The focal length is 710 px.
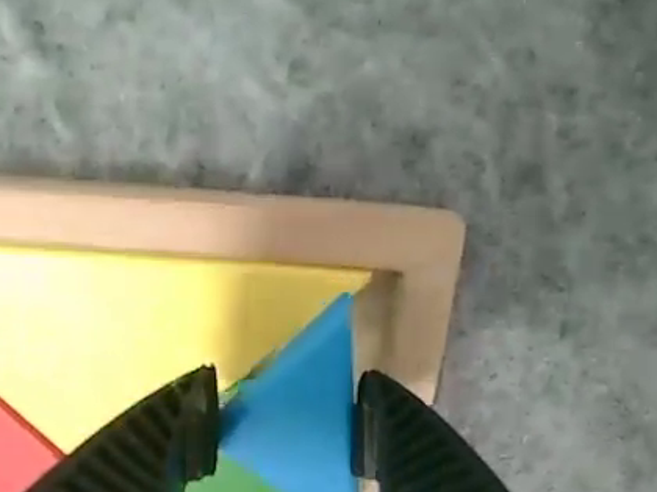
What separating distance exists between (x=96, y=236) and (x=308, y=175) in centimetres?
4.0

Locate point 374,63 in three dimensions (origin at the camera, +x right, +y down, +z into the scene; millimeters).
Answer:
(8, -31, 123)

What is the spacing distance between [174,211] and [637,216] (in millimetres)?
83

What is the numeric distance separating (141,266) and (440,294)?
5.4cm

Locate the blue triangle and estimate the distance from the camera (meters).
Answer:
(307, 444), 0.116 meters

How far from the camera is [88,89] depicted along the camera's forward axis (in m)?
0.123

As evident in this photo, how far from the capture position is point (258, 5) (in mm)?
119

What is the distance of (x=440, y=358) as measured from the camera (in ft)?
0.441

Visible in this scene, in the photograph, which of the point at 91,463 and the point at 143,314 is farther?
the point at 143,314

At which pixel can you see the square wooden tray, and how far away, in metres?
[136,203], 0.120 metres

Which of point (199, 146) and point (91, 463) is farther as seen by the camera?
point (199, 146)

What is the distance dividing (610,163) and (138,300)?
87 millimetres

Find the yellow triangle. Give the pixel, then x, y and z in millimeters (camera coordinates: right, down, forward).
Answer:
[89, 317], at (-44, 13, 127)

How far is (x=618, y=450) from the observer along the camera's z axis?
0.153 meters

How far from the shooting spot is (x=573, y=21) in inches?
4.81

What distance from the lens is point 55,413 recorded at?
0.438ft

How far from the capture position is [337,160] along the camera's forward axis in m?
0.129

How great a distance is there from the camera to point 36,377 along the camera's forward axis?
0.429 ft

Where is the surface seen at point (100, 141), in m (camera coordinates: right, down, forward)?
(-0.041, -0.019, 0.126)
